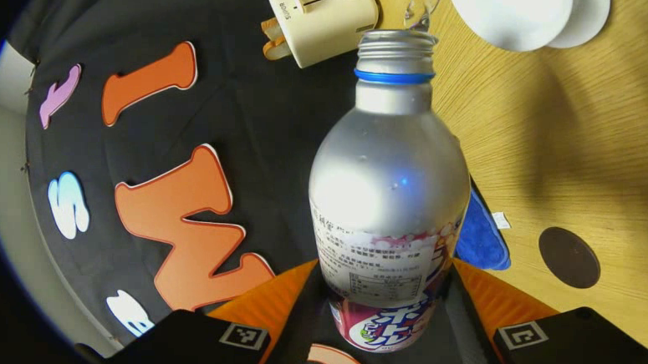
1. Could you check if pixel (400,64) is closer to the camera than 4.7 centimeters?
no
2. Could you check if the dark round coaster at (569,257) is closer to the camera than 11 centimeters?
no
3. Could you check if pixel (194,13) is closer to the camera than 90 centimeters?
yes
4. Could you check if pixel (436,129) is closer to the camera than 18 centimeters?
yes
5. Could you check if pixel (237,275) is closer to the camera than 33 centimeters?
no
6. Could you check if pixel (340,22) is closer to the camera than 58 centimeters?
yes
